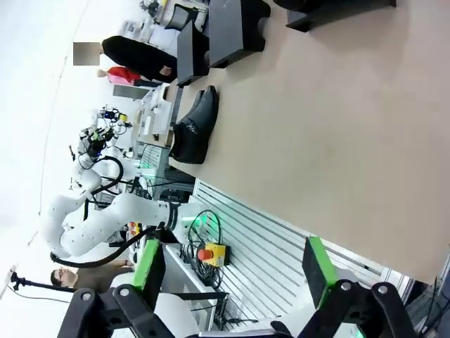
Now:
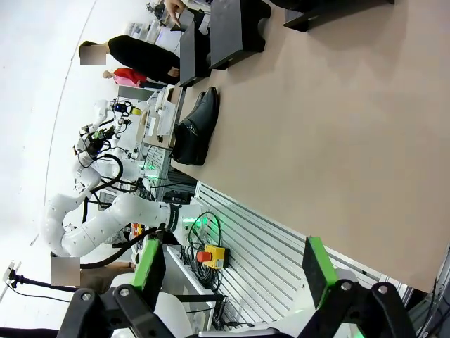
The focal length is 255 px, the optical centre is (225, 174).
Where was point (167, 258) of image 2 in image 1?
[167, 257]
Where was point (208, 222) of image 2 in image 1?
[208, 220]
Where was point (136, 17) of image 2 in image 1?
[129, 15]
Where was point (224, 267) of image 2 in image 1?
[225, 264]
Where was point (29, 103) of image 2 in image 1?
[24, 103]
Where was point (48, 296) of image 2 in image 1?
[50, 297]
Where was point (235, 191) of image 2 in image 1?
[237, 189]
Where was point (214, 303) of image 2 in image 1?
[215, 300]
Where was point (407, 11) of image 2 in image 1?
[408, 14]
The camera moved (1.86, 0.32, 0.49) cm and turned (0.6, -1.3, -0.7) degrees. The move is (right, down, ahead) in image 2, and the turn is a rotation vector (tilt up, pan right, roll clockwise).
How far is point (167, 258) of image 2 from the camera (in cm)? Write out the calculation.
In image 1: (167, 257)
Lens distortion: too large to triangulate
Estimated depth ≈ 125.6 cm
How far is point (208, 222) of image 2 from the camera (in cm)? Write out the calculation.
In image 1: (208, 220)
Lens distortion: small
Without the rotation = (208, 220) rotated by (-0.6, 1.3, 0.7) degrees = (213, 223)
Disparity in x = 213 - 208 = 5 px, too small to triangulate
Estimated depth ≈ 105.7 cm
